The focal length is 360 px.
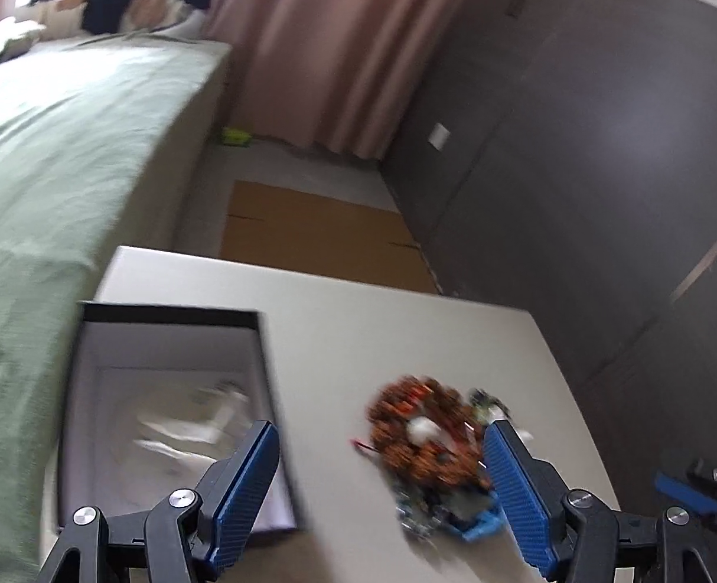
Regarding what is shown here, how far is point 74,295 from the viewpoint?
21.1cm

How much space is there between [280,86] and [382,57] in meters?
0.421

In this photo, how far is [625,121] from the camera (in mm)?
562

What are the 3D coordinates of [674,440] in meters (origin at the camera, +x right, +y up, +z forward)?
(0.536, -0.237, 0.402)

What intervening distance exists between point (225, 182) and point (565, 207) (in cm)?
105.4

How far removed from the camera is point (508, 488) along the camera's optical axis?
8.1 cm

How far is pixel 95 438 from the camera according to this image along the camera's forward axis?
147mm

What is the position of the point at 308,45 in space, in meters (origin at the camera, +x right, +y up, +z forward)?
(-0.205, 0.958, 1.171)

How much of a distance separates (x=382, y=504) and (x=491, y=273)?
2.730 feet

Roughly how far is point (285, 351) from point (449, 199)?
1021 mm

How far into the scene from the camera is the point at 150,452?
0.157m

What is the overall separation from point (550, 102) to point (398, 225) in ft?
2.403

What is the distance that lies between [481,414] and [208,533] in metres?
0.235

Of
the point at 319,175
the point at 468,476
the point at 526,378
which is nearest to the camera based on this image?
the point at 468,476

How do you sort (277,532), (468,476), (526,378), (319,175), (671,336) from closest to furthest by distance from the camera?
(277,532), (468,476), (526,378), (671,336), (319,175)

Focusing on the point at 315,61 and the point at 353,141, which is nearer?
the point at 315,61

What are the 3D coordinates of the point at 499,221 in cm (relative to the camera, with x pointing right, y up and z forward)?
(37.5, 19.3, 91.3)

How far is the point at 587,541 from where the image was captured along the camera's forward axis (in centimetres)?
4.9

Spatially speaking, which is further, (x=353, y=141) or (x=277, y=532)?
(x=353, y=141)

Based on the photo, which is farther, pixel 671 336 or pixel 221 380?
pixel 671 336

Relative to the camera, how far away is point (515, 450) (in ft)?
0.285

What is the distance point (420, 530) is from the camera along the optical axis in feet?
0.583

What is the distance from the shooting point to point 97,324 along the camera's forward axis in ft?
0.504
